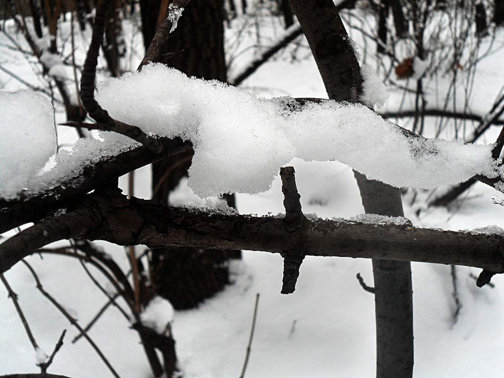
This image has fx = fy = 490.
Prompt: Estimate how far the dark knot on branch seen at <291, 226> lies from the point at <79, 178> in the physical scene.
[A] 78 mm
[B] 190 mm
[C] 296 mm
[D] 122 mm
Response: [B]

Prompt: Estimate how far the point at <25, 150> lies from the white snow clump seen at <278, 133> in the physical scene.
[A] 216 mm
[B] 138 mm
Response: [A]

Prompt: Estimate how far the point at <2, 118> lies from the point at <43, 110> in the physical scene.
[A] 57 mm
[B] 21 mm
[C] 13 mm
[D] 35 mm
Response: [D]

